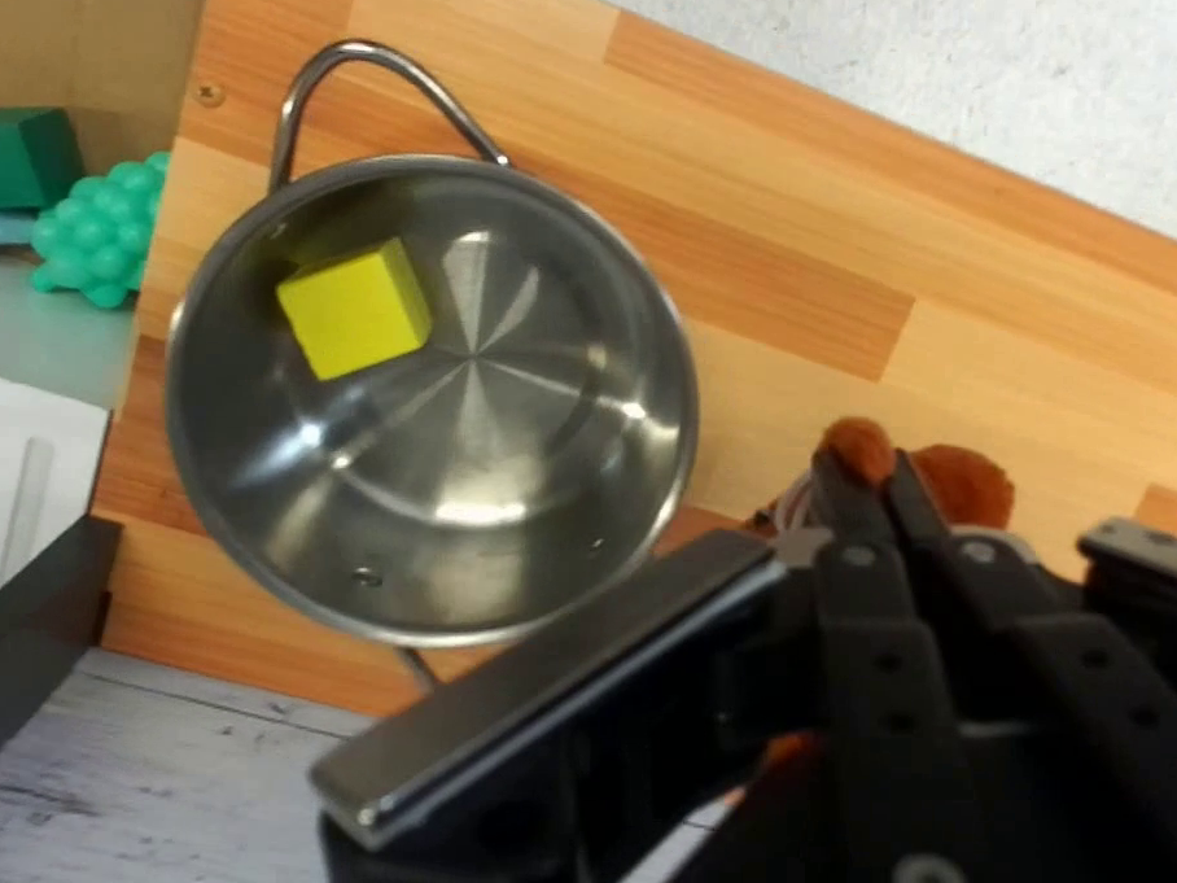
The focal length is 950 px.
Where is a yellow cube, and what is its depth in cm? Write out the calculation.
Location: (353, 314)
Edge pixels: (294, 336), (420, 288)
Apparent size = √((420 - 294)² + (336 - 288)²) = 135 px
Physical size ≈ 3.7 cm
Depth = focal length × physical size / apparent size = 950 × 3.7 / 135 = 26.0 cm
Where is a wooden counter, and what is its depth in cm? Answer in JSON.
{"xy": [1035, 379], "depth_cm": 31.8}
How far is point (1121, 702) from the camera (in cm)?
9.4
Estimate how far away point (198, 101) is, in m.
0.270
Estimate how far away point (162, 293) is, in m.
0.284
